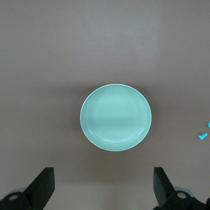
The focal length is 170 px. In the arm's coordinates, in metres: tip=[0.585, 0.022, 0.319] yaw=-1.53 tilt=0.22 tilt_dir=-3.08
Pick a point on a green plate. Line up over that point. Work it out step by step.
Green plate: at (115, 117)
Where the gripper would land: (110, 94)
Offset right in the image: about 0.012 m
Offset up in the image: about -0.069 m
Image right, in the arm's axes = (cos(yaw), sin(yaw)) = (cos(-1.53), sin(-1.53)) = (0.041, -0.999)
Image up, in the arm's axes = (-sin(yaw), cos(yaw)) = (0.999, 0.041)
Move = offset right * image right + offset up * image up = 0.012 * (0.041, -0.999) + (-0.069) * (0.999, 0.041) = (-0.068, -0.015) m
New position = tip + move = (0.585, 0.022) + (-0.068, -0.015) = (0.517, 0.007) m
Length of the move = sqrt((-0.068)^2 + (-0.015)^2) = 0.070 m
Lined up already (within 0.02 m)? 0.070 >= 0.02, so no
